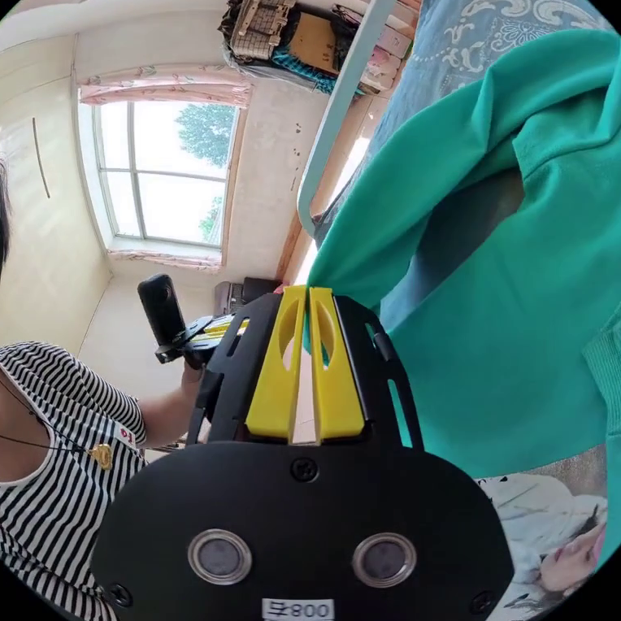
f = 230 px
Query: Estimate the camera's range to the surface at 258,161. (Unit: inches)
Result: Roughly 92.3 in.
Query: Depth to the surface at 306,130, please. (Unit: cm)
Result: Roughly 207.6 cm.
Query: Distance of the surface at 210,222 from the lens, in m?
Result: Roughly 3.210 m.
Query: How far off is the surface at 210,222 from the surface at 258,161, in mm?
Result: Roughly 1355 mm.
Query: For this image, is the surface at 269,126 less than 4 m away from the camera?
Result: Yes.
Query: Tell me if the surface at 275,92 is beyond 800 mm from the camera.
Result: Yes.
